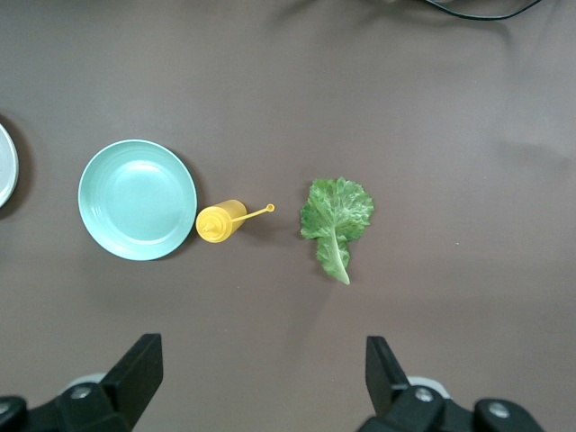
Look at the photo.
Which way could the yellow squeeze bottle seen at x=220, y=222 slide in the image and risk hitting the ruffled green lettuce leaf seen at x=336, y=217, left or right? right
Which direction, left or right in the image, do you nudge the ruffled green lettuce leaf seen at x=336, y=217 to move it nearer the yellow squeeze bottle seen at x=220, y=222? left
